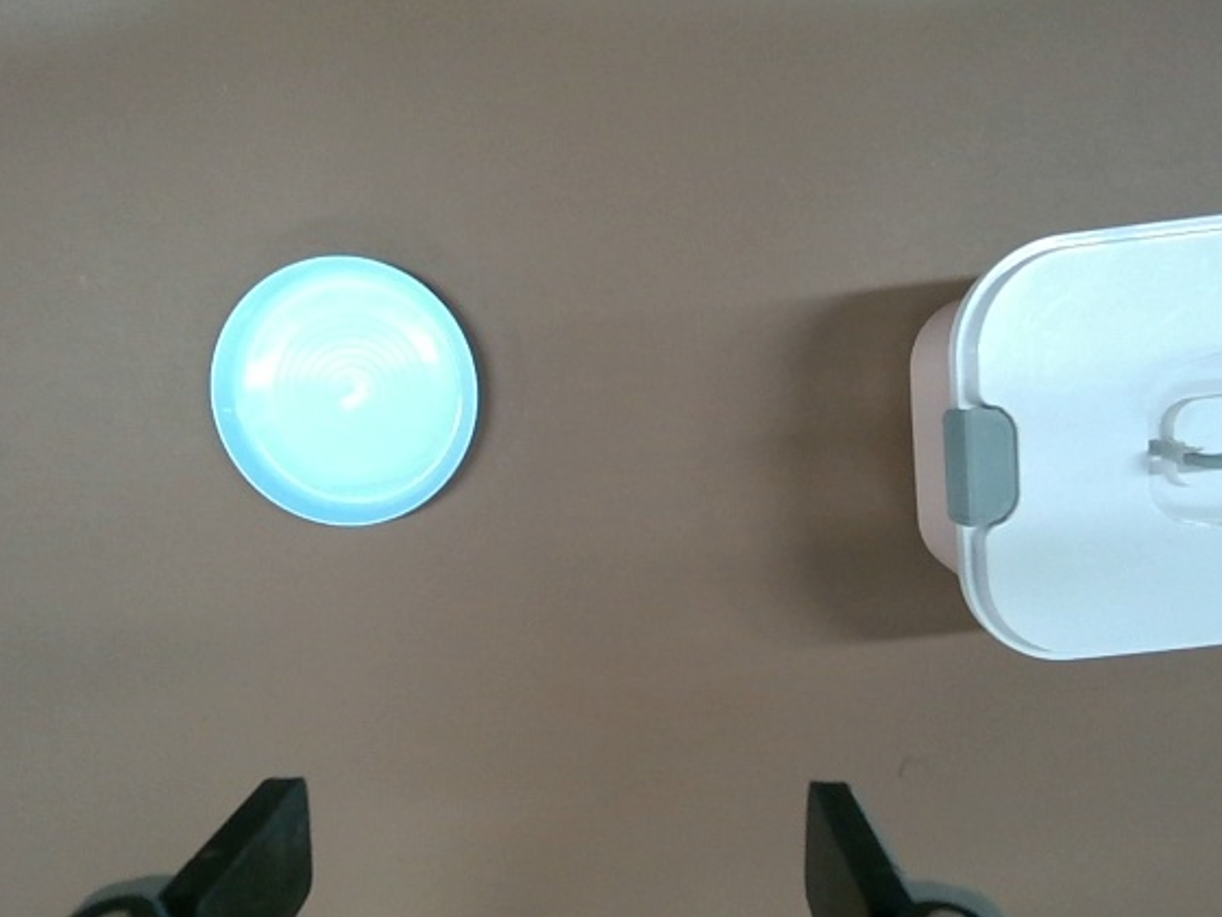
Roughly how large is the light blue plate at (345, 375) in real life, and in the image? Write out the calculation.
Actual span ≈ 18.6 cm
Edges: (344, 258), (344, 526)
Apparent span = 526 − 258 = 268 px
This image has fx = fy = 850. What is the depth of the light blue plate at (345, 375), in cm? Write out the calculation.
Distance from the camera = focal length × actual span / apparent span = 850 × 18.6 / 268 = 59.0 cm
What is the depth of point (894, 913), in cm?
11.2
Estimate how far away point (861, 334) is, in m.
0.599
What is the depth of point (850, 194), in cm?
58.4
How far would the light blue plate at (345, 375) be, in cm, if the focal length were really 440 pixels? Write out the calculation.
Distance from the camera = focal length × actual span / apparent span = 440 × 18.6 / 268 = 30.5 cm
